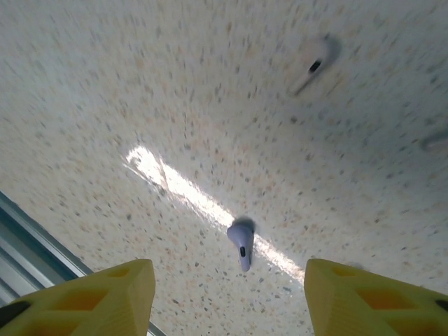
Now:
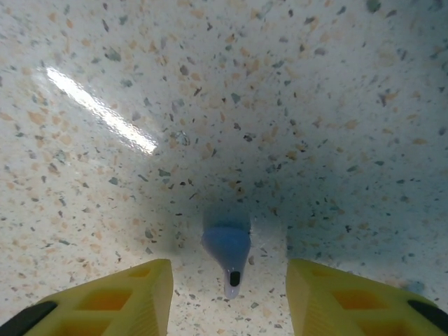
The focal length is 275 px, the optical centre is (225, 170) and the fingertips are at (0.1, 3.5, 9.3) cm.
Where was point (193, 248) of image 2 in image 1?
[224, 241]
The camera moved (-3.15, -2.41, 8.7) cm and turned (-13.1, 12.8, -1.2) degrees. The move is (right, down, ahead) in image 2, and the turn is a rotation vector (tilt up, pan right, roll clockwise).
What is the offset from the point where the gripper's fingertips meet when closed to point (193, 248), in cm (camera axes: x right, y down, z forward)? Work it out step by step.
In image 1: (224, 241)
Lens distortion: small
Without the rotation = (224, 241) rotated by (13.1, -12.8, 1.2) degrees = (161, 177)
Parallax in y = 177 - 248 = -71 px
Pixels from centre = 177 - 170 = 7 px
Depth = (focal length * move down - pixels from centre * move ahead) / parallax = (275 * (-2.41) - 7 * 8.7) / (-71) = (-662.75 - 60.9) / (-71) = -723.65 / (-71) = 10.2 cm
Right of the camera = (x - centre x) * depth / focal length = (193 - 225) * 10.2 / 275 = -1.2 cm
Down from the camera = (y - centre y) * depth / focal length = (248 - 170) * 10.2 / 275 = 2.9 cm
Offset = (right, down, depth) - fingertips = (-1.2, 2.9, 10.2) - (0.1, 3.5, 9.3) = (-1.3, -0.6, 0.9) cm
Is that point where the fingertips would close? maybe
